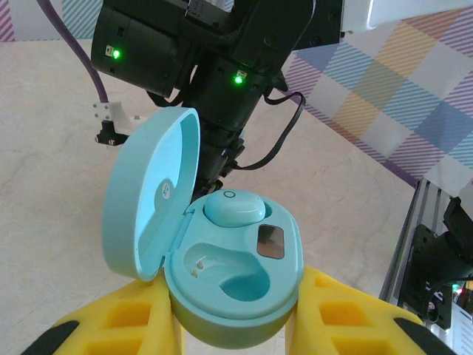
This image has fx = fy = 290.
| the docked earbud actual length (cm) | 2 |
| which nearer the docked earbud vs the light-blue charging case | light-blue charging case |
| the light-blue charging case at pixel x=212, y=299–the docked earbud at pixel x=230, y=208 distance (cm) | 3 |
